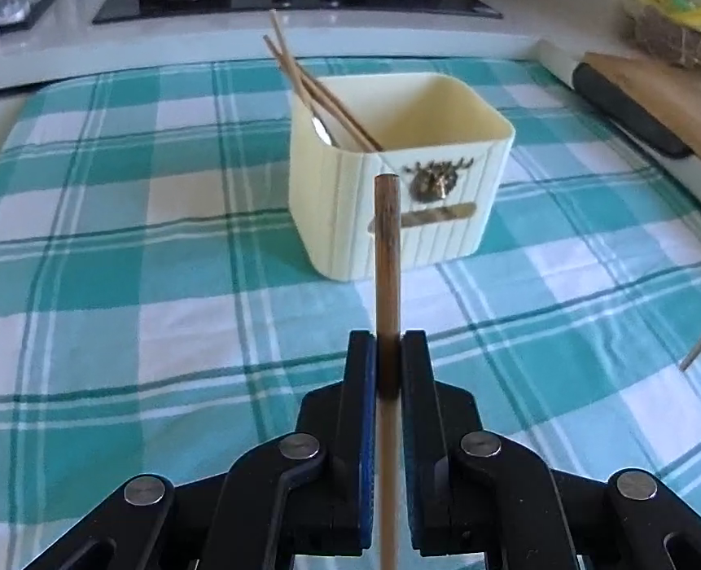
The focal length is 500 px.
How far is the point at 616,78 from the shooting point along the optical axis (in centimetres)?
65.3

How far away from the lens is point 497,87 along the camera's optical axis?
72.8 cm

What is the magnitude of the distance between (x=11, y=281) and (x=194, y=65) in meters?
0.444

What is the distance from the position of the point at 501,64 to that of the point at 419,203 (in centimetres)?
54.4

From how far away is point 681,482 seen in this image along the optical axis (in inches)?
11.76

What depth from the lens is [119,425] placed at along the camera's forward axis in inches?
12.08

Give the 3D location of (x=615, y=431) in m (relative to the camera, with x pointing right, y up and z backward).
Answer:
(0.196, -0.117, -0.333)

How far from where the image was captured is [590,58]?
0.699 m

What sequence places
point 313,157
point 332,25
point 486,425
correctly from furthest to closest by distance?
1. point 332,25
2. point 313,157
3. point 486,425

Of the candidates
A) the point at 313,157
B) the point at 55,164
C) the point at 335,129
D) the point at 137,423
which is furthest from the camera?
the point at 55,164

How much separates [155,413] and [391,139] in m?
0.323

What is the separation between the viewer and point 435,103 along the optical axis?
0.450m

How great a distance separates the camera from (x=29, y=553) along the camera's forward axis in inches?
9.08

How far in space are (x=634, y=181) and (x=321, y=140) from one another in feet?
1.508

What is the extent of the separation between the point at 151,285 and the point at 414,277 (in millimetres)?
222

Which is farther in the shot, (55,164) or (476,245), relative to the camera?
(55,164)

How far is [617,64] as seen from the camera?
68.4 centimetres

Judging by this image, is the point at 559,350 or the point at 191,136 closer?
the point at 559,350

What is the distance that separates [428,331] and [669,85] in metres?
0.647

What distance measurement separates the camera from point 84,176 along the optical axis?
48.3cm

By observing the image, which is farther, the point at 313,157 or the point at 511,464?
the point at 313,157

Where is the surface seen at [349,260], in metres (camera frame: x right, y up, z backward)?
(-0.001, 0.020, -0.400)

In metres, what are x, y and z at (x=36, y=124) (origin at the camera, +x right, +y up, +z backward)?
(-0.419, 0.194, -0.545)
